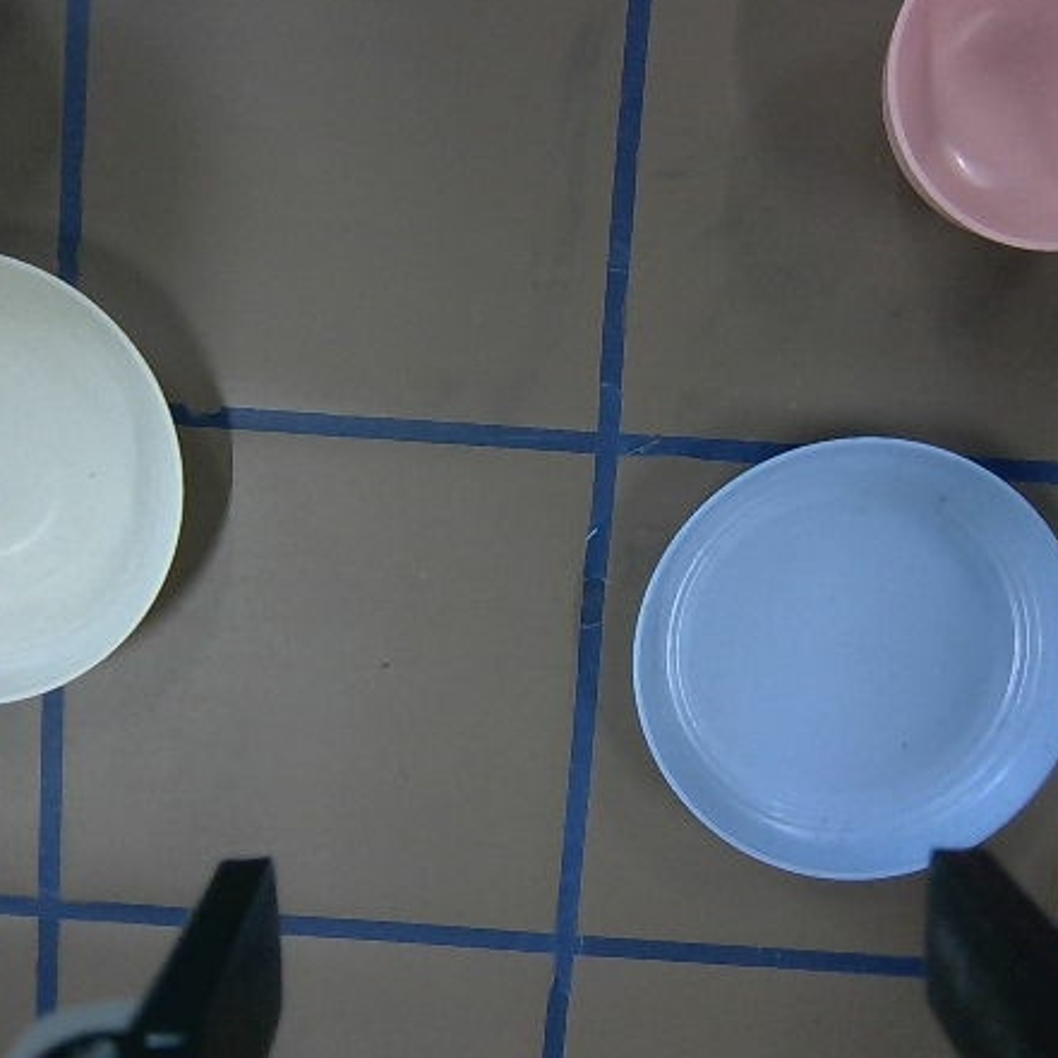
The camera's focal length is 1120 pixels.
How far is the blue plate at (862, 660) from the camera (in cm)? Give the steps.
True size ≈ 20.1 cm
Edge pixels: (701, 818), (1021, 498)
Apparent size = √((1021 − 701)² + (818 − 498)²) = 453 px
Distance from the camera = focal length × true size ÷ apparent size = 1120 × 20.1 ÷ 453 = 49.7 cm
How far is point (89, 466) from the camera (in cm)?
50.4
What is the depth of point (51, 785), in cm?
52.7
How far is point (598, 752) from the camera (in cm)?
52.4
